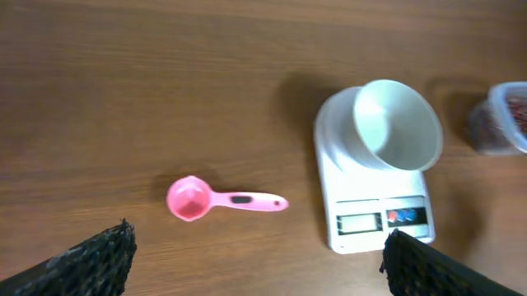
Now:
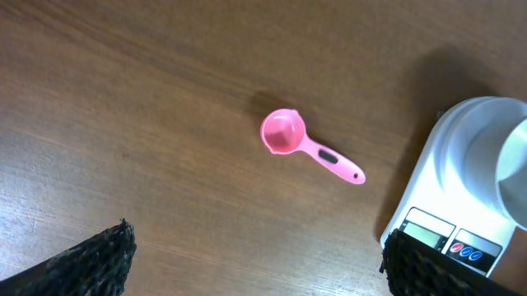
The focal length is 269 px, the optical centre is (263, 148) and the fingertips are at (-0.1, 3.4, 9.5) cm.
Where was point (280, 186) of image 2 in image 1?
[214, 248]
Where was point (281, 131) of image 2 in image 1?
[191, 199]
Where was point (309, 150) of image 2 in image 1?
[222, 203]
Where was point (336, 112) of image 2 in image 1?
[231, 160]
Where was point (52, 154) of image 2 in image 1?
out of view
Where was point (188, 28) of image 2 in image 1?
[67, 155]
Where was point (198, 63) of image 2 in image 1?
[87, 179]
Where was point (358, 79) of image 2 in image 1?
[237, 126]
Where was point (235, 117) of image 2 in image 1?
[142, 208]
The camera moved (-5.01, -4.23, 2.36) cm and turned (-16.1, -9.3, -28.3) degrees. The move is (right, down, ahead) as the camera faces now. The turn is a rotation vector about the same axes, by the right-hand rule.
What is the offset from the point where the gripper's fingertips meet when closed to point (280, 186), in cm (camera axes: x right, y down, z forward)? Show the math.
Match in image 1: (214, 248)
Lens distortion: small
Corrected for the turn = (214, 248) rotated by (16.1, 9.3, 28.3) degrees = (237, 148)
Parallax in x = 237 - 280 = -43 px
Pixels from centre = 237 - 263 = -26 px
Depth = (focal length * move right - pixels from centre * move ahead) / parallax = (269 * (-5.01) - (-26) * 2.36) / (-43) = (-1347.69 - (-61.36)) / (-43) = -1286.33 / (-43) = 29.9 cm
Right of the camera = (x - centre x) * depth / focal length = (280 - 263) * 29.9 / 269 = 1.9 cm
Down from the camera = (y - centre y) * depth / focal length = (186 - 148) * 29.9 / 269 = 4.2 cm
Offset = (right, down, depth) - fingertips = (1.9, 4.2, 29.9) - (-0.1, 3.4, 9.5) = (2.0, 0.8, 20.4) cm
Between the fingers? no
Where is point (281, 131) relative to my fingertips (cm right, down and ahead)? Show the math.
Match in image 1: (191, 199)
Lens distortion: small
Corrected for the turn = (191, 199) rotated by (16.1, 9.3, 28.3) degrees = (238, 97)
Parallax in x = 238 - 281 = -43 px
Pixels from centre = 238 - 263 = -25 px
Depth = (focal length * move right - pixels from centre * move ahead) / parallax = (269 * (-5.01) - (-25) * 2.36) / (-43) = (-1347.69 - (-59)) / (-43) = -1288.69 / (-43) = 30.0 cm
Right of the camera = (x - centre x) * depth / focal length = (281 - 263) * 30.0 / 269 = 2.0 cm
Down from the camera = (y - centre y) * depth / focal length = (131 - 148) * 30.0 / 269 = -1.9 cm
Offset = (right, down, depth) - fingertips = (2.0, -1.9, 30.0) - (-0.1, 3.4, 9.5) = (2.1, -5.3, 20.5) cm
Between the fingers? no
